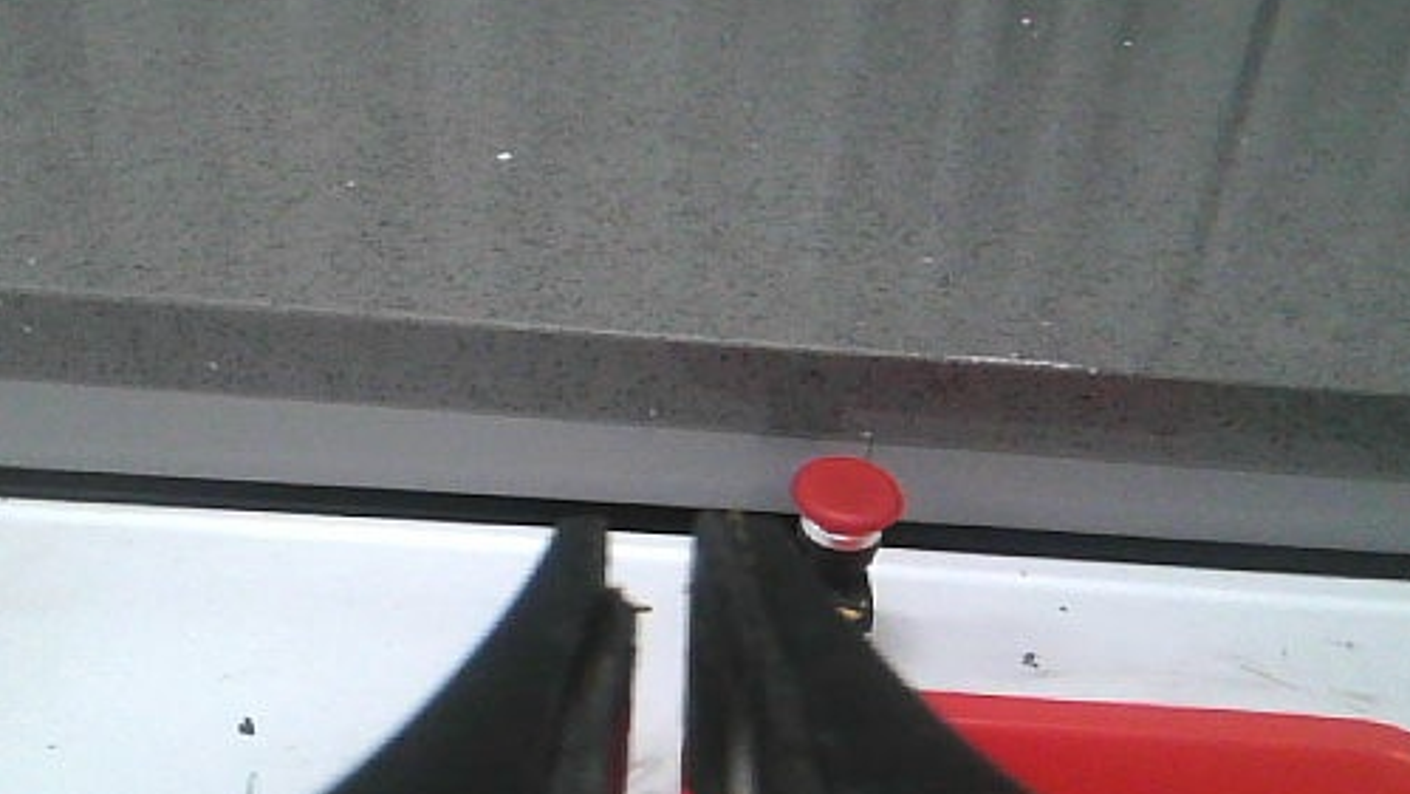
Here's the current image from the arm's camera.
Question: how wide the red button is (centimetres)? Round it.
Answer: Approximately 4 cm.

